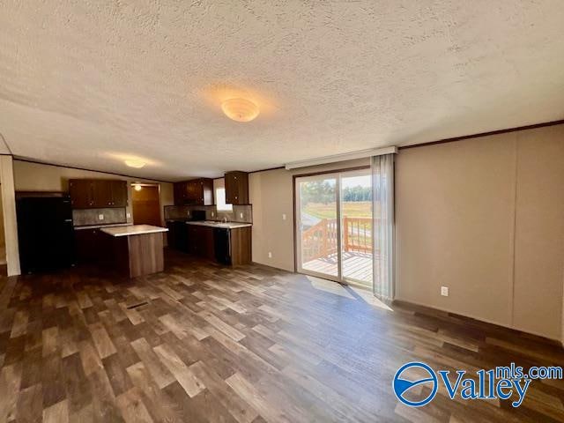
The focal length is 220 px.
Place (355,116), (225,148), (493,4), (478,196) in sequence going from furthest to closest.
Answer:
(225,148)
(478,196)
(355,116)
(493,4)

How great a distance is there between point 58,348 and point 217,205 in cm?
453

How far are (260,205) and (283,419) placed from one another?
396 cm

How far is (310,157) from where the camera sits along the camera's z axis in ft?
12.2

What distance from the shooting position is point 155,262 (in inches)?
180

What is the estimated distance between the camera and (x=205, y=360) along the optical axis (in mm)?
1965

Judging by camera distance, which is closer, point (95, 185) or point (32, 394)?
point (32, 394)

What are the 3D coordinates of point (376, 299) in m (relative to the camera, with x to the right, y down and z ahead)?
(1.38, 1.28, 3.16)

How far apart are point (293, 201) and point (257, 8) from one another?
3.46m

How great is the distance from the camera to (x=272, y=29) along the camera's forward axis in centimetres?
110

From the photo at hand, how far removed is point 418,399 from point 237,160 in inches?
153

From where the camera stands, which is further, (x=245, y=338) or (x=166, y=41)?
(x=245, y=338)

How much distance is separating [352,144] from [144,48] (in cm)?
239

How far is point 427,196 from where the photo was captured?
9.24 feet

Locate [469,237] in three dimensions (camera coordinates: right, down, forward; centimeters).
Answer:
(221, 31, 256)

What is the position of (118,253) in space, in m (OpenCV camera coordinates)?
(-3.45, 0.88, 4.58)

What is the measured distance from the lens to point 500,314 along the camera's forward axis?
2.40 metres

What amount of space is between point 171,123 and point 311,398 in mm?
2910

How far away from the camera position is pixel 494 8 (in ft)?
3.03

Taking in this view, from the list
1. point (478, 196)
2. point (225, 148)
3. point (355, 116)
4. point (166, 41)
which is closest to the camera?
point (166, 41)

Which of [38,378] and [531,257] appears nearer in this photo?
[38,378]

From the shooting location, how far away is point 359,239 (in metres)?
3.88

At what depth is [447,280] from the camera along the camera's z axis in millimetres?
2727
